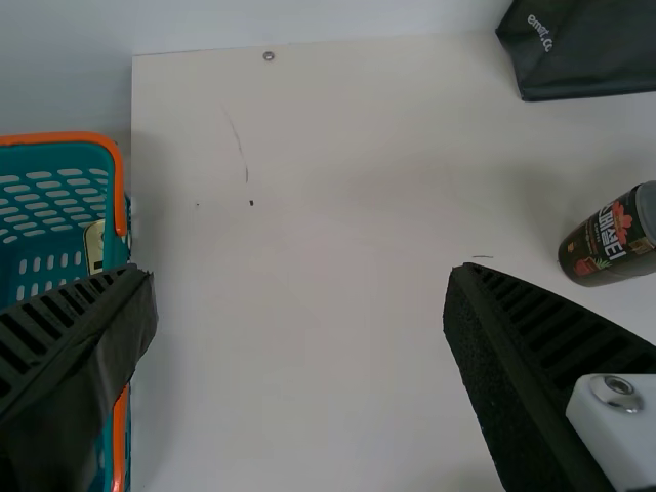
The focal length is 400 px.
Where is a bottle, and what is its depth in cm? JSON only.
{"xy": [609, 250], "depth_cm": 36.0}
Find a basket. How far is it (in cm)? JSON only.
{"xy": [59, 178], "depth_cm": 44.8}
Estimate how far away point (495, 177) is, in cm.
47.0
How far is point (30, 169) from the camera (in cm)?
42.8
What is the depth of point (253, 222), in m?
0.429
